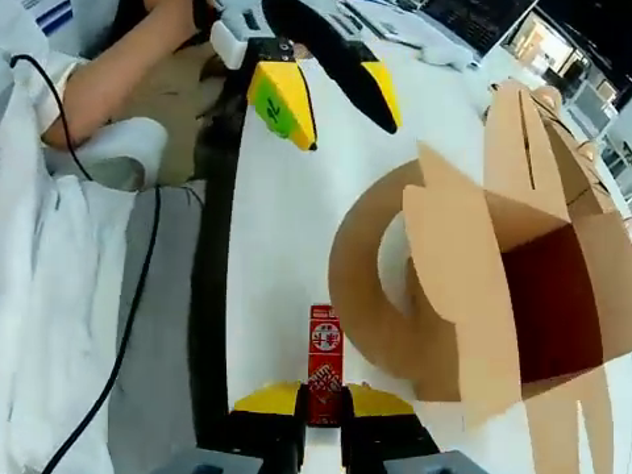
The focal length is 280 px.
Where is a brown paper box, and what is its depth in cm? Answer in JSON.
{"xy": [531, 289], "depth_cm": 15.4}
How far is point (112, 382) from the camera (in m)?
0.175
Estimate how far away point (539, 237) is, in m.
0.150
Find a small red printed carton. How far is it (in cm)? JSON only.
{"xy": [325, 331], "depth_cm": 12.0}
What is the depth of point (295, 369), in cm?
14.1
